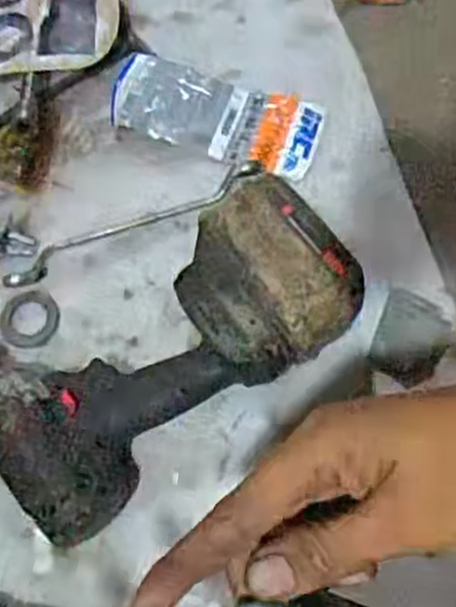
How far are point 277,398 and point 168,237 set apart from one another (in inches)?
6.19

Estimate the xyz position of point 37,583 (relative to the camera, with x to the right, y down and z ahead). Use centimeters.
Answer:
(-12.6, 18.5, 48.5)

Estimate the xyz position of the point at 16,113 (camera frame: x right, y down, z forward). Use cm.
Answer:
(-17.3, -15.5, 60.1)

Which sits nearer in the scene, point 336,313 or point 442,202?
point 336,313

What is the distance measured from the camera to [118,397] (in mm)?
488

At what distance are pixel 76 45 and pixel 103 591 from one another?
442 mm

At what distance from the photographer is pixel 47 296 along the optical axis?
56.6 cm

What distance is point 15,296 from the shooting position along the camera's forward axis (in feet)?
1.84

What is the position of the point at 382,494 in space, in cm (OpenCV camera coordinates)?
(5.6, 6.9, 26.6)

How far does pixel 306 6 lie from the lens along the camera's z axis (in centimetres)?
66.0

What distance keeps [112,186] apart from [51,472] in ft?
0.82

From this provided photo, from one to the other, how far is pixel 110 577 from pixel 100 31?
444mm

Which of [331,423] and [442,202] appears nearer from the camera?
[331,423]

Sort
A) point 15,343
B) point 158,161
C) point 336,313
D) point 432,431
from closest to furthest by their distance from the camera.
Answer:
1. point 432,431
2. point 336,313
3. point 15,343
4. point 158,161

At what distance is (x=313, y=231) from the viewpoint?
1.581ft

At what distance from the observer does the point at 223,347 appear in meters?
0.47

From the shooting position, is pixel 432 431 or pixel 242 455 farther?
pixel 242 455

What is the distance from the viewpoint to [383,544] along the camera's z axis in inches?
10.41

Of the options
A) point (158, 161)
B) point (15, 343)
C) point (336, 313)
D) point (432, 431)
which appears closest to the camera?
point (432, 431)

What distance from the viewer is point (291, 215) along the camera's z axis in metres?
0.49

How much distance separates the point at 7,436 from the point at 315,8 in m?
0.46

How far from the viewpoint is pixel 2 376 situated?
1.627 feet

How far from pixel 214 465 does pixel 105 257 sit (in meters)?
0.19
